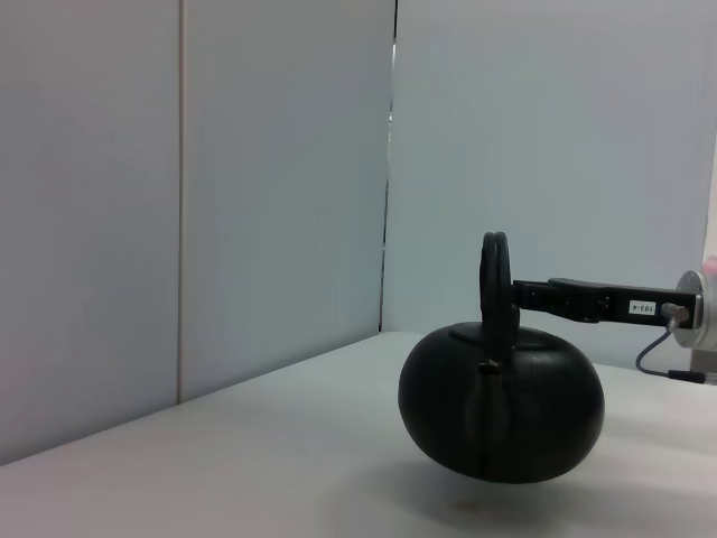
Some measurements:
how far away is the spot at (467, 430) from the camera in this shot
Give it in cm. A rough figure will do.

The spot at (467, 430) sits about 41 centimeters away.

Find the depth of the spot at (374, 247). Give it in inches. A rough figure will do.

Depth: 38 inches.

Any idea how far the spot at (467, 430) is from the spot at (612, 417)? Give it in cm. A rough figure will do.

My estimate is 30 centimeters.

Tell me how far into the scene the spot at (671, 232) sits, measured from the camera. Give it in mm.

Estimated at 810 millimeters.

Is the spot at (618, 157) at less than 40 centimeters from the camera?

no

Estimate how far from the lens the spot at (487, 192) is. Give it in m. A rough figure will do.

It's roughly 0.91 meters from the lens.

